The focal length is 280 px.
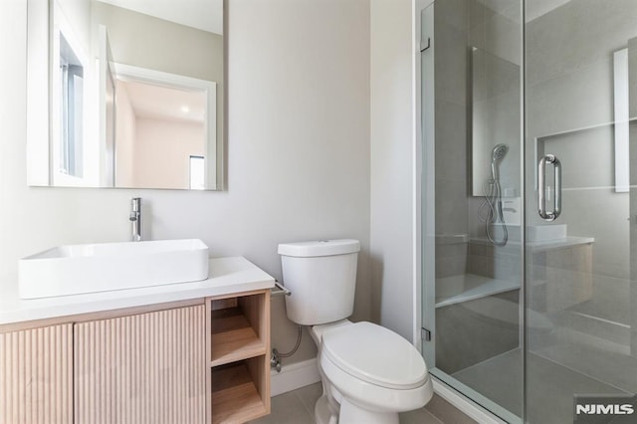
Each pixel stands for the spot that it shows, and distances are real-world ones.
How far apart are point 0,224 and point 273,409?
1.39 meters

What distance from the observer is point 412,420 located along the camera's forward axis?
1359 mm

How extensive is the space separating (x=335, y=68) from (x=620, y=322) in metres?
1.94

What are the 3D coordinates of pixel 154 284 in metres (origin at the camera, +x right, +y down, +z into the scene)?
(-0.52, 0.23, 0.90)

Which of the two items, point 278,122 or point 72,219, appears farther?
point 278,122

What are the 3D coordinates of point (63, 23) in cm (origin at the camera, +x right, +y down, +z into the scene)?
(-102, -75, 114)

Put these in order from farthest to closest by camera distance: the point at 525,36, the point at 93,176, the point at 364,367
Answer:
the point at 525,36 > the point at 93,176 > the point at 364,367

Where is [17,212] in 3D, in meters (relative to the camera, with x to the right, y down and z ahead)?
(-1.13, 0.00, 1.06)

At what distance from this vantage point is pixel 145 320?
33.6 inches

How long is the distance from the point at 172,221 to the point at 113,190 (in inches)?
10.2

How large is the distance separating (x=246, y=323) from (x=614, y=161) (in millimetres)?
1839

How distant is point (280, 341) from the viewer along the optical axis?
1.54 metres

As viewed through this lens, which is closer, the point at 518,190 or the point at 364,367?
the point at 364,367

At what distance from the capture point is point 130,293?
842 mm

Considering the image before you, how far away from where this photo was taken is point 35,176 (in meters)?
1.08

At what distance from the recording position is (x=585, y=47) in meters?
1.39

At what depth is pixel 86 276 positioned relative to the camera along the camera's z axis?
82cm

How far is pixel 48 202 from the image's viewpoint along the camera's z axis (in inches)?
43.4

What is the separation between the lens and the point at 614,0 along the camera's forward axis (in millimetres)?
1295

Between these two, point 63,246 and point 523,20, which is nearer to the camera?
point 63,246

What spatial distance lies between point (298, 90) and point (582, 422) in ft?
6.72

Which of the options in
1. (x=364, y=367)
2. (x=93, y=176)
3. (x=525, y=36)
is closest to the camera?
(x=364, y=367)

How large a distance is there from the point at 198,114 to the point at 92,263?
0.81 m
